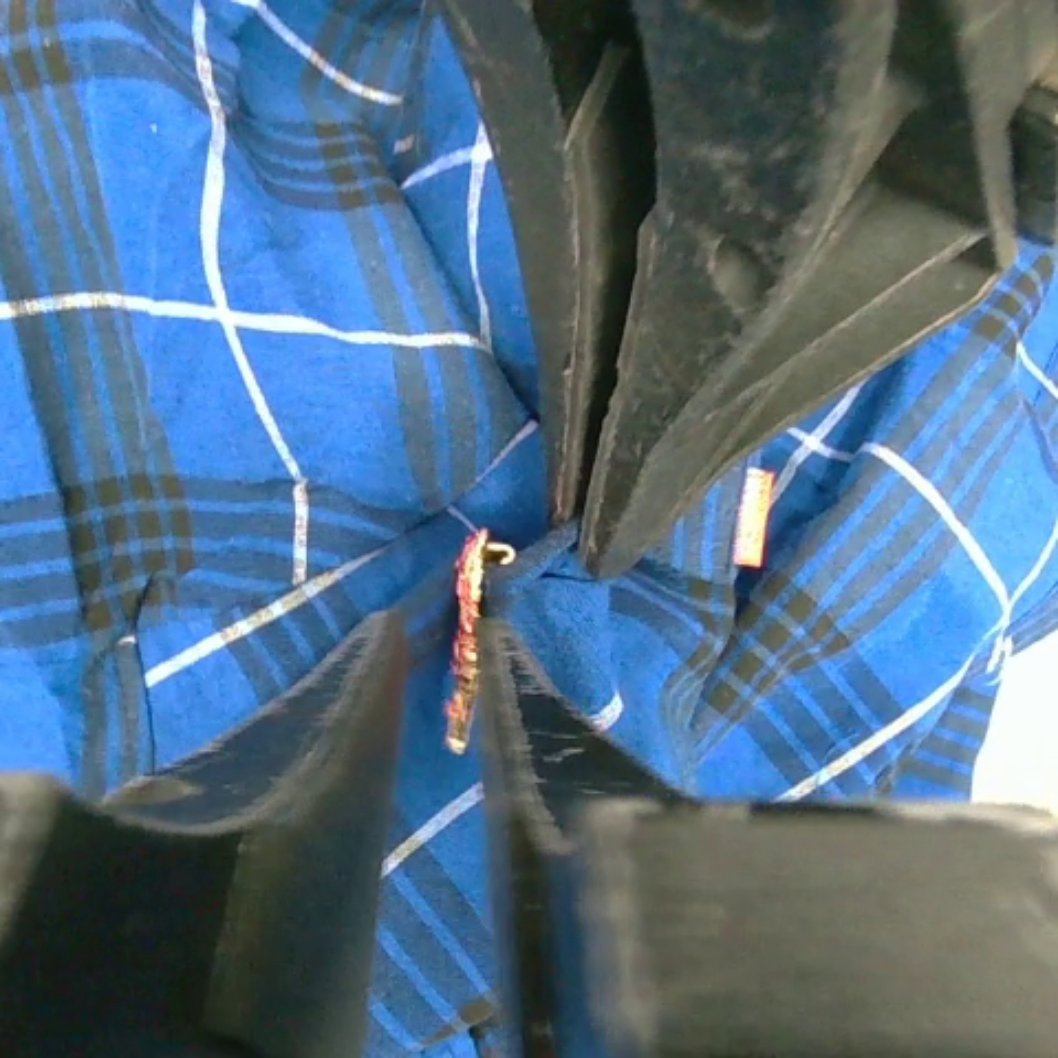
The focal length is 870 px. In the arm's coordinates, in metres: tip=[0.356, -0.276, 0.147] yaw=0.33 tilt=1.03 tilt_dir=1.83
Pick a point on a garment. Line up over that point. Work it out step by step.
Garment: at (228, 397)
Spot straight below the gripper: (435, 638)
Error right in the image ≈ -0.044 m
Error up in the image ≈ 0.051 m
Image right, in the arm's axes = (cos(yaw), sin(yaw)) = (cos(0.33), sin(0.33)) = (0.946, 0.324)
Image up, in the arm's axes = (-sin(yaw), cos(yaw)) = (-0.324, 0.946)
Move = error right · image right + error up · image up = -0.044 · (0.946, 0.324) + 0.051 · (-0.324, 0.946) = (-0.058, 0.034) m
Target = tip + move = (0.356, -0.276) + (-0.058, 0.034) = (0.298, -0.242) m
Length of the move = √((-0.058)² + 0.034²) = 0.067 m
Already lined up (within 0.02 m)? 0.067 ≥ 0.02, so no
